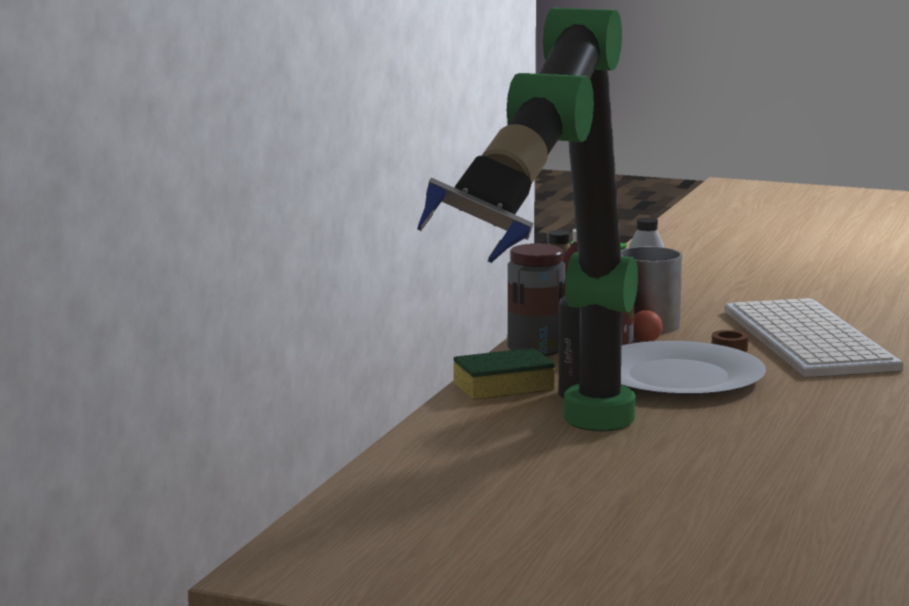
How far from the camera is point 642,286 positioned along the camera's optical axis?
2342mm

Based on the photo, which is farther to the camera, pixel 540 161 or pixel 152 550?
pixel 152 550

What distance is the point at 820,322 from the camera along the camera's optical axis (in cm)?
235.0

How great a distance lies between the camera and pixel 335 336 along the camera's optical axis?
2697 mm

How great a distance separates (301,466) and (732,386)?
782mm

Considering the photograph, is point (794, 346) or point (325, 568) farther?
point (794, 346)

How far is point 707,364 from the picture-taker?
2218 mm

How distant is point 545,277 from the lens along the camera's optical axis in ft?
7.315

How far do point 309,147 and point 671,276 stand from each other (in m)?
0.573

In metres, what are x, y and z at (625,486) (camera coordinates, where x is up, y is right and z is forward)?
(-0.191, 0.178, 1.830)

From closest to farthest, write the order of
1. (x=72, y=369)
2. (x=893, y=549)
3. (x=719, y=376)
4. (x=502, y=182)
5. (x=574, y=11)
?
(x=502, y=182)
(x=893, y=549)
(x=574, y=11)
(x=72, y=369)
(x=719, y=376)

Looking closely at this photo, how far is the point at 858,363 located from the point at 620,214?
13.583ft

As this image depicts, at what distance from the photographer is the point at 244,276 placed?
2.401m

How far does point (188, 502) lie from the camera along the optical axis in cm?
231.5

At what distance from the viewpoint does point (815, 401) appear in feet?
6.848

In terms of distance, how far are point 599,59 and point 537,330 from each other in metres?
0.535

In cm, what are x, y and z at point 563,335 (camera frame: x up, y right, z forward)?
(-3.9, 12.9, 207.3)
